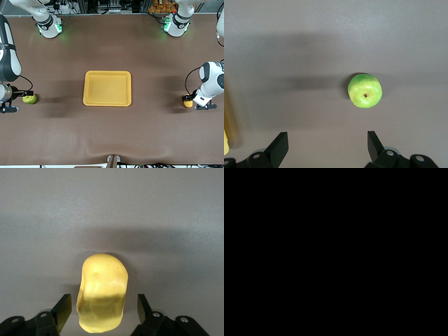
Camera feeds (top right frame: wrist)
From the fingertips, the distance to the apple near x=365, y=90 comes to 16.4 cm.
